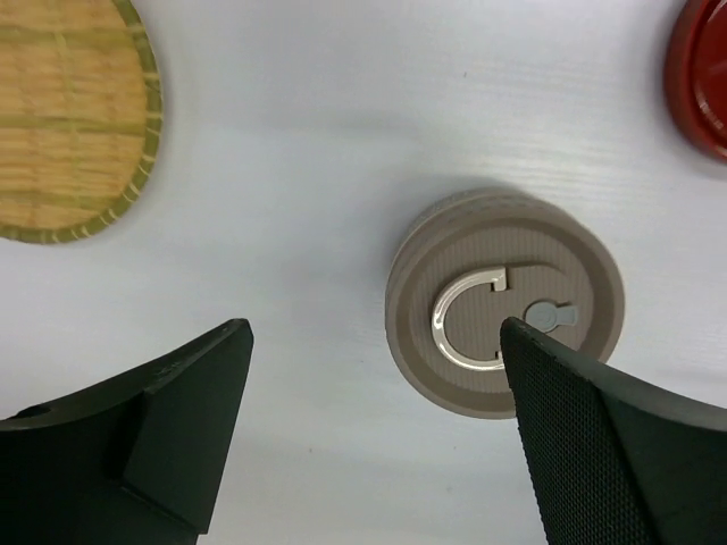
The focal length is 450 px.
From where the camera stands, is the closed taupe lunch box tin at x=506, y=300 or the surface at x=695, y=173 closer?
(a) the surface at x=695, y=173
(b) the closed taupe lunch box tin at x=506, y=300
-> b
Is the surface at x=612, y=186 more distant from the camera than 4.9 in?
(a) No
(b) Yes
-> b
Looking at this photo, what's the depth of the round yellow woven plate at x=68, y=114?
(a) 10 in
(b) 6 in
-> a
